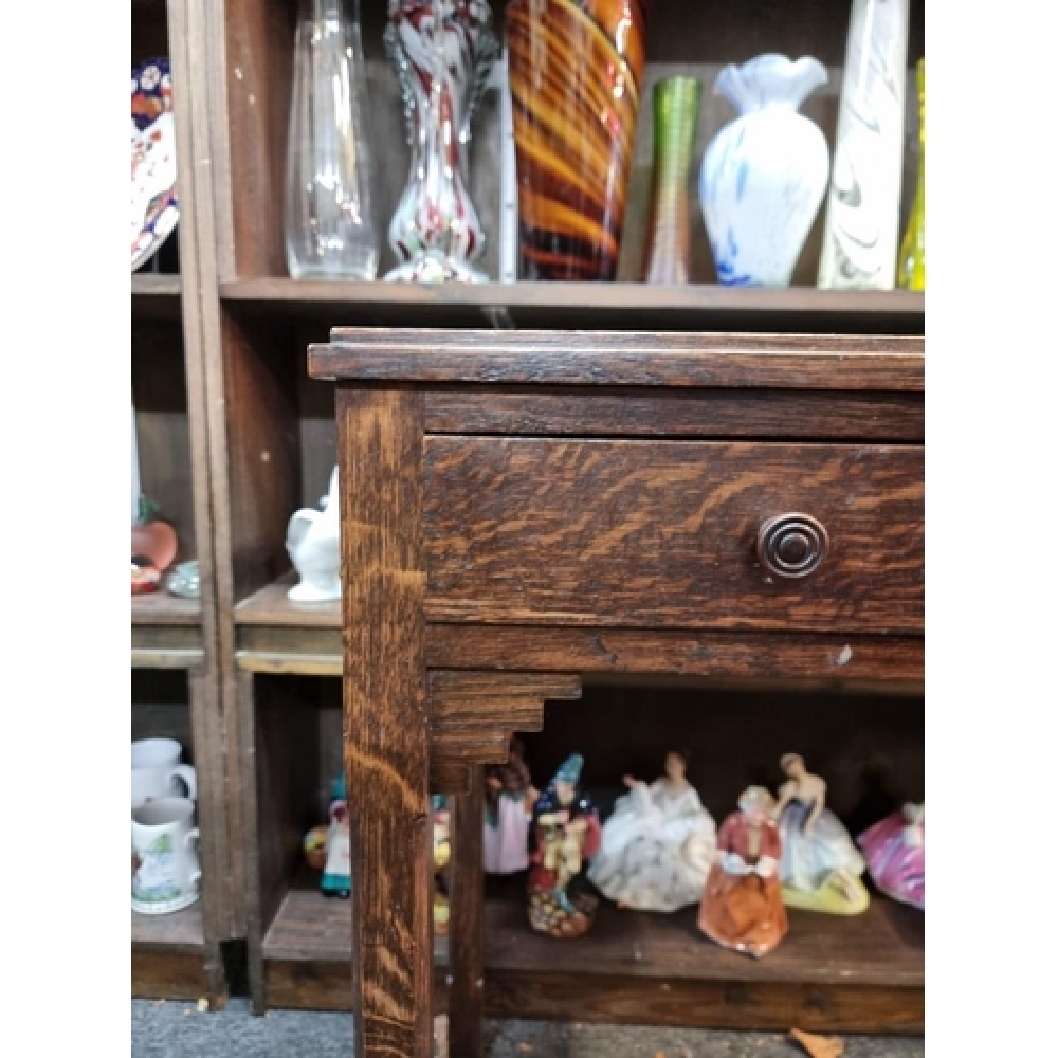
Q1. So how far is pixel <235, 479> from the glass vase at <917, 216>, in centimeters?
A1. 80.5 cm

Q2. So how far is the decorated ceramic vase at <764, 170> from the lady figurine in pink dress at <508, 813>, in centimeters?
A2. 78.1 cm

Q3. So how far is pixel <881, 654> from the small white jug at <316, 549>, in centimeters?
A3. 64.4 cm

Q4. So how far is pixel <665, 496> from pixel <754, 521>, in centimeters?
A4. 6.5 cm

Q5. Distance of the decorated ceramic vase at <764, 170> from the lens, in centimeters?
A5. 109.4 cm

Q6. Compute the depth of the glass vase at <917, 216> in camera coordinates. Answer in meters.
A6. 1.167 m

